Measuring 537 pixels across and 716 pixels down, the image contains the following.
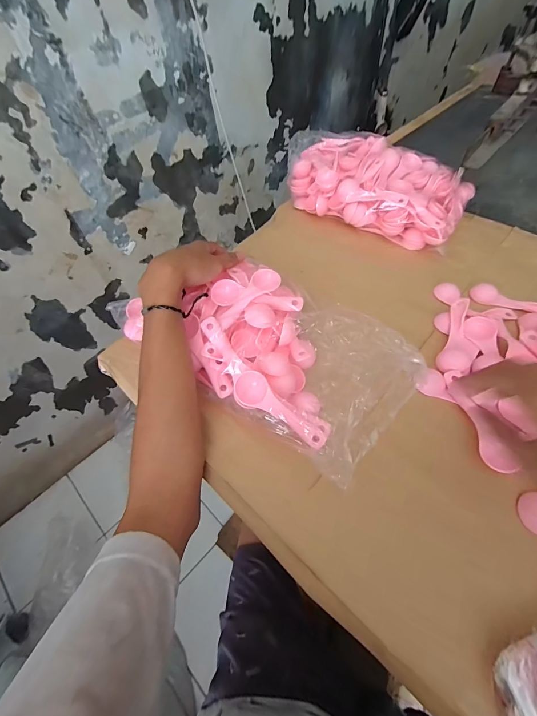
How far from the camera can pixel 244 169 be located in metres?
1.063

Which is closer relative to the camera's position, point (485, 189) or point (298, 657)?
point (298, 657)

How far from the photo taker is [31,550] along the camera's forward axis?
120.0 centimetres

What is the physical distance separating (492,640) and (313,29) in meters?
1.440

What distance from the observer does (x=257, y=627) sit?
491mm

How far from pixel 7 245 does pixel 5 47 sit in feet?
1.185

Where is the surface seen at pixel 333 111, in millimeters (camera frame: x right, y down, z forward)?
(251, -948, 1221)

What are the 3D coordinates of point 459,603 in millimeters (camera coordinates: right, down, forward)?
(164, 211, 275)

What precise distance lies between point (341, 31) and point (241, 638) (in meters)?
1.634

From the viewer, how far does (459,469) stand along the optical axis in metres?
0.320

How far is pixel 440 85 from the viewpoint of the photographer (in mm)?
1665

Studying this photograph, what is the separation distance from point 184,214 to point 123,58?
14.43 inches

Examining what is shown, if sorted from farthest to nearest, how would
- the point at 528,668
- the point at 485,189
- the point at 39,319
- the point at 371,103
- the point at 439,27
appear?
the point at 439,27 > the point at 371,103 > the point at 39,319 > the point at 485,189 > the point at 528,668

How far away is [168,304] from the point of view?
1.095ft

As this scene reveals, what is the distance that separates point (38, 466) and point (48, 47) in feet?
3.894

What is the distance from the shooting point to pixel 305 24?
957 millimetres

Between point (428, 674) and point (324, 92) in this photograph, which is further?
point (324, 92)

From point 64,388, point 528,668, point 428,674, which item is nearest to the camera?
point 528,668

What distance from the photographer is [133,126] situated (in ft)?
2.537

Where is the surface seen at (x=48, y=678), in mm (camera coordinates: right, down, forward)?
(-142, 206, 207)

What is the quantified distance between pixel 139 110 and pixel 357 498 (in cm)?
94.6

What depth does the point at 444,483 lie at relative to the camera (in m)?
0.322

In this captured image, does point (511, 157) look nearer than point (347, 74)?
Yes
